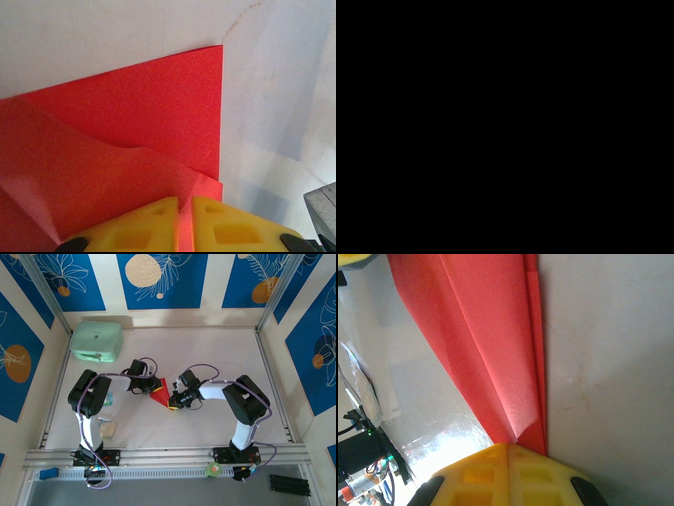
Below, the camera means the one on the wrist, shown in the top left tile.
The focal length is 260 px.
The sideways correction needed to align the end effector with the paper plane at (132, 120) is 14 mm left.
